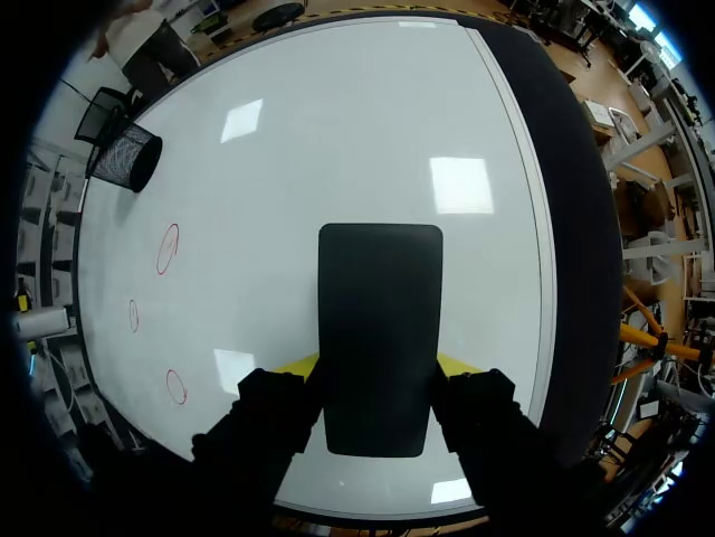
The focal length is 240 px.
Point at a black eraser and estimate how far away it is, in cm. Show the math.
Location: (378, 337)
Endpoints: (319, 335), (437, 344)
Size in pixels = √((437 − 319)² + (344 − 335)²) = 118 px
Actual size ≈ 4.8 cm
Distance = focal length × actual size / size in pixels = 240 × 4.8 / 118 = 9.8 cm
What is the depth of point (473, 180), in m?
0.152
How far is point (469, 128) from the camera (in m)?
0.153
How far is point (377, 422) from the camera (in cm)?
9.1
